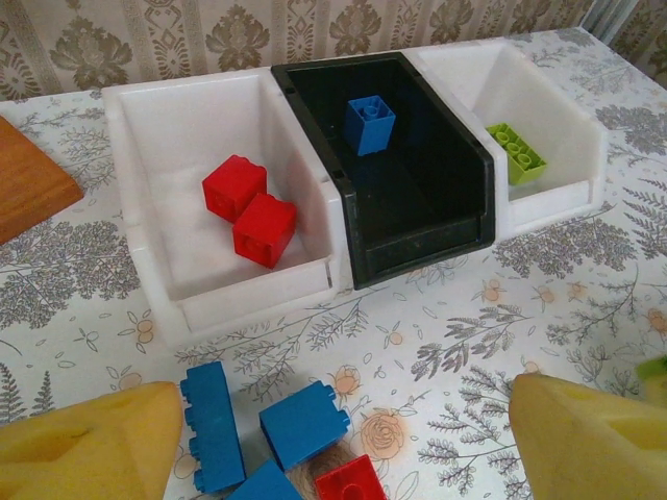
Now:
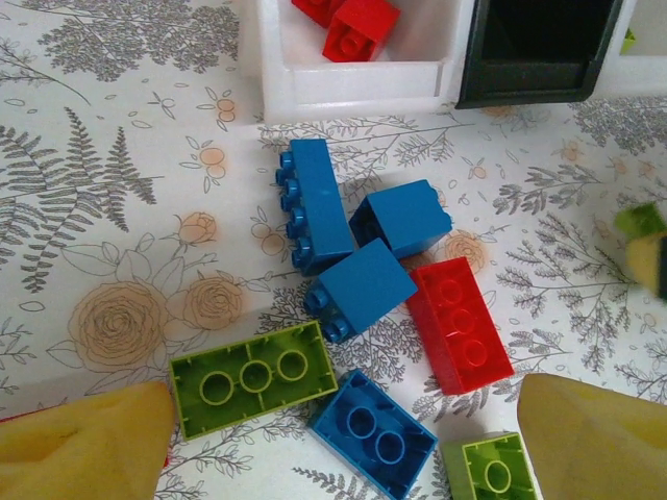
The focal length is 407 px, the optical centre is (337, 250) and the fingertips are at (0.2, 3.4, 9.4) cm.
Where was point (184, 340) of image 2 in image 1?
out of view
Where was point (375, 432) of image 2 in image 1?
out of view
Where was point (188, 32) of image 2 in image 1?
[114, 261]
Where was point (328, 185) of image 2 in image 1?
[222, 411]
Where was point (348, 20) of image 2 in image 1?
[245, 230]
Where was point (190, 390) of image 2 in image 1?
out of view
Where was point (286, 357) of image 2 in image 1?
out of view
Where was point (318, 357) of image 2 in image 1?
out of view
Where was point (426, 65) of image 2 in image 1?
[314, 264]
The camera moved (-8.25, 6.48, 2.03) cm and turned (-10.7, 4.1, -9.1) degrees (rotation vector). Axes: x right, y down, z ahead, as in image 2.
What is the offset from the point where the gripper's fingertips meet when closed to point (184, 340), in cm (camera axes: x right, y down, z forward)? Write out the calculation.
Same point in image 1: out of view, so can't triangulate
Depth by eye ~ 18.6 cm
Right of the camera = (x - centre x) * depth / focal length = (184 - 337) * 18.6 / 407 = -7.0 cm
Down from the camera = (y - centre y) * depth / focal length = (340 - 250) * 18.6 / 407 = 4.1 cm
Offset = (right, down, depth) - fingertips = (-7.0, 4.1, 18.6) - (0.2, 3.4, 9.4) = (-7.2, 0.7, 9.2) cm
Is that point where the fingertips would close? no
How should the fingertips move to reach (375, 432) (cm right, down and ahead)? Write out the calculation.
Same point in image 1: out of view, so can't triangulate
Depth by eye ~ 17.7 cm
Right of the camera = (x - centre x) * depth / focal length = (375 - 337) * 17.7 / 407 = 1.7 cm
Down from the camera = (y - centre y) * depth / focal length = (432 - 250) * 17.7 / 407 = 7.9 cm
Offset = (right, down, depth) - fingertips = (1.7, 7.9, 17.7) - (0.2, 3.4, 9.4) = (1.5, 4.5, 8.3) cm
Is that point where the fingertips would close? no
